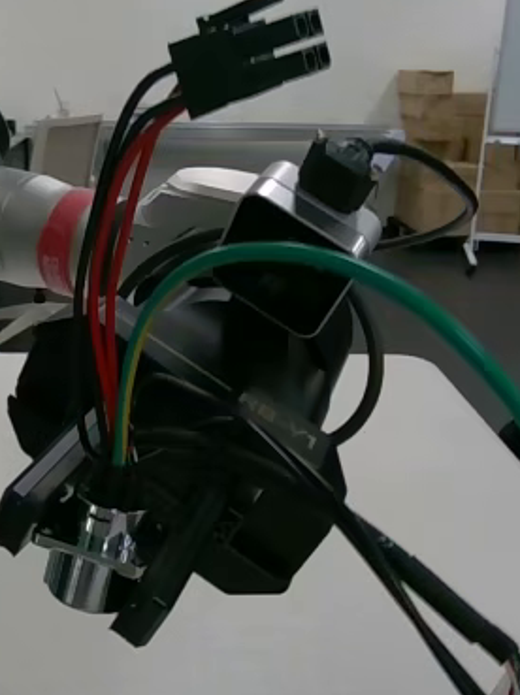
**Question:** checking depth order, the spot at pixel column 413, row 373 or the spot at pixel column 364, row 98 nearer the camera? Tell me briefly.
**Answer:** The closer one is the spot at pixel column 413, row 373.

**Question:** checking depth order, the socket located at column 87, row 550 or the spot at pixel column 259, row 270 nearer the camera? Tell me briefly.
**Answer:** The closer one is the socket located at column 87, row 550.

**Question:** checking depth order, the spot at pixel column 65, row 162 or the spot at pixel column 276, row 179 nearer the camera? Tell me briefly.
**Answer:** The closer one is the spot at pixel column 276, row 179.

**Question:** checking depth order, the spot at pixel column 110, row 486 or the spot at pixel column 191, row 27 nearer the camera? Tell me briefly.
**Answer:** The closer one is the spot at pixel column 110, row 486.

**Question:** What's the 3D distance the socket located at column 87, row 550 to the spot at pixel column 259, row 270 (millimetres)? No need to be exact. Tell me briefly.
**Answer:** Somewhere around 98 mm.

